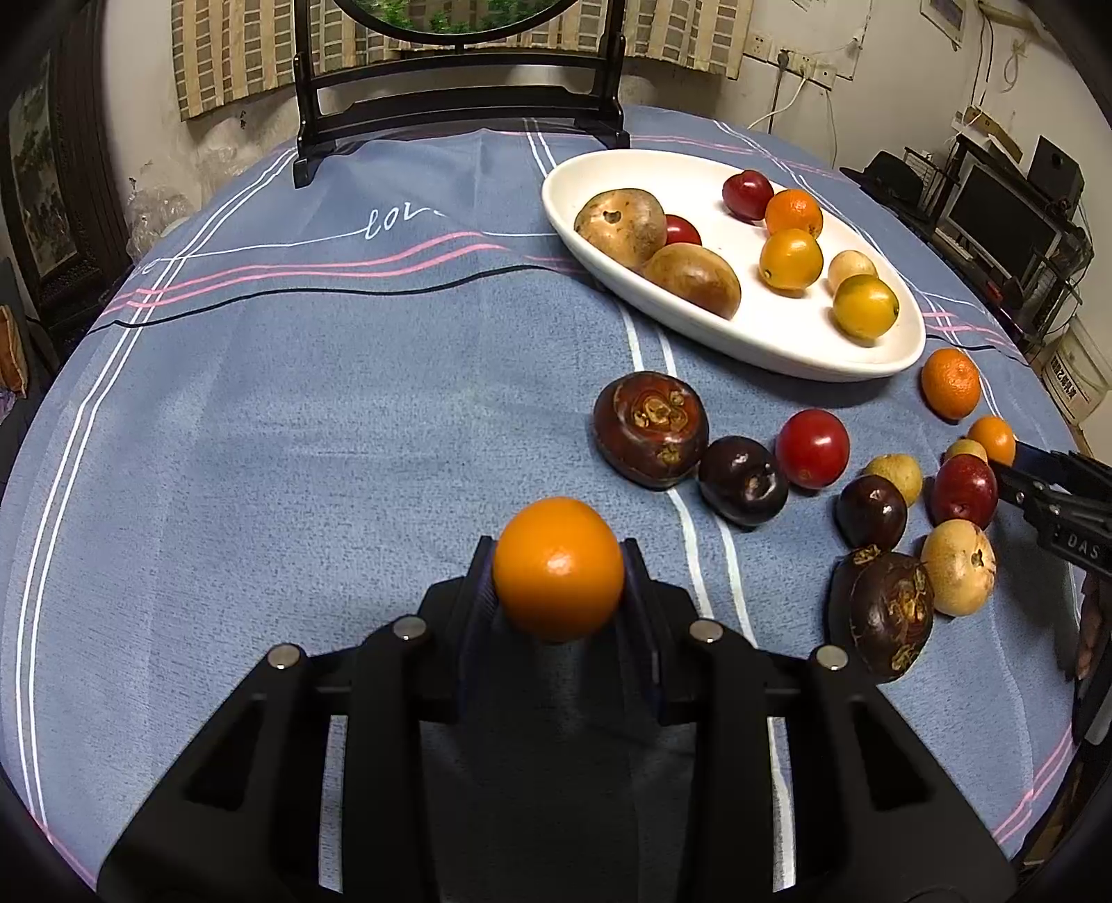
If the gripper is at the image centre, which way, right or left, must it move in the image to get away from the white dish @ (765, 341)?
Left.
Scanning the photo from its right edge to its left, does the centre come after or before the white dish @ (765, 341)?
After.
